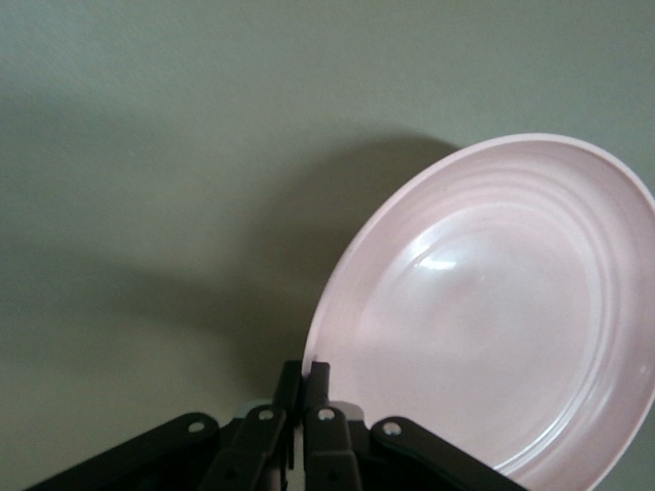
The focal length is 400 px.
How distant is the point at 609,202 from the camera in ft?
0.59

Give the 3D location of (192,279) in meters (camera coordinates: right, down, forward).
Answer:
(-0.077, 0.017, 0.221)

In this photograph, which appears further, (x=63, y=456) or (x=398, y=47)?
(x=63, y=456)

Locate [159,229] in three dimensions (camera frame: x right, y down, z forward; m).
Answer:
(-0.092, -0.011, 0.212)

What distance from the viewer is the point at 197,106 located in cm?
20.1

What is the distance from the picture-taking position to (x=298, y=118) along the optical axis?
0.21 meters

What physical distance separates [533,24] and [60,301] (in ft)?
0.97

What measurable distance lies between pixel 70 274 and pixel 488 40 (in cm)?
25.7

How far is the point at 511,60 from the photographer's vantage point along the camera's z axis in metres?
0.21

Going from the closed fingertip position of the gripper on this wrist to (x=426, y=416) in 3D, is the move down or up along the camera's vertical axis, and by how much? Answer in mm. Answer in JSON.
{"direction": "down", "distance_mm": 21}

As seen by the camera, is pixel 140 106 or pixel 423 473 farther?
pixel 140 106

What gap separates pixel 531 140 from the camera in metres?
0.15

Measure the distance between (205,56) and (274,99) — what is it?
39 mm

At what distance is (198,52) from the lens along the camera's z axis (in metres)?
0.20

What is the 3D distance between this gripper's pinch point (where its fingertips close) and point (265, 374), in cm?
8.1

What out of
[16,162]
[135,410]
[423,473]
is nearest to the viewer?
[423,473]

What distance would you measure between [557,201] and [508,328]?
6.7 cm

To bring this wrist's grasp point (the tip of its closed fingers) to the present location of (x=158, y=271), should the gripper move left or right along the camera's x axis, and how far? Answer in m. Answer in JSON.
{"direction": "left", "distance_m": 0.085}

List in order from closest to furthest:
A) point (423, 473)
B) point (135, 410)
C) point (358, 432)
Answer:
point (423, 473) < point (358, 432) < point (135, 410)

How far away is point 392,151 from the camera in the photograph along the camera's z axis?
8.57 inches

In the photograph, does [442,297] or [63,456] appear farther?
[63,456]

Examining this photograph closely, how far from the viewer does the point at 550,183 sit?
0.573 ft

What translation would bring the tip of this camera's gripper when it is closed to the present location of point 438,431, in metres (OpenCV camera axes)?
(0.065, 0.030, 0.036)

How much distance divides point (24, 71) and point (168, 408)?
7.62 inches

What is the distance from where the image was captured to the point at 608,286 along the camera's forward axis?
20.2 cm

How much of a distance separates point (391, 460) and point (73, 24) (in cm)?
22.7

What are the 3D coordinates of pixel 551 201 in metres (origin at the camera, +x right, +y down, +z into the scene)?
(0.101, -0.022, 0.181)
